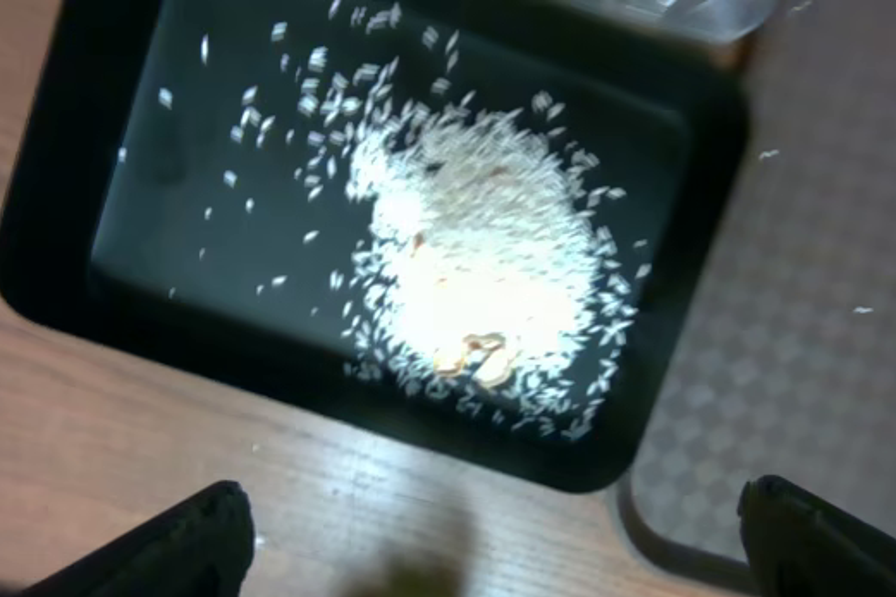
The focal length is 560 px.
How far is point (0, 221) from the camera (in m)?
0.211
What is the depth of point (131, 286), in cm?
25.9
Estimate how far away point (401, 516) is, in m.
0.277
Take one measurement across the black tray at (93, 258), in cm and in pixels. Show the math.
Actual size ≈ 27.7 cm
Edges: (42, 84), (692, 292)
Apparent size = √((692 − 42)² + (292 − 84)²) = 682 px
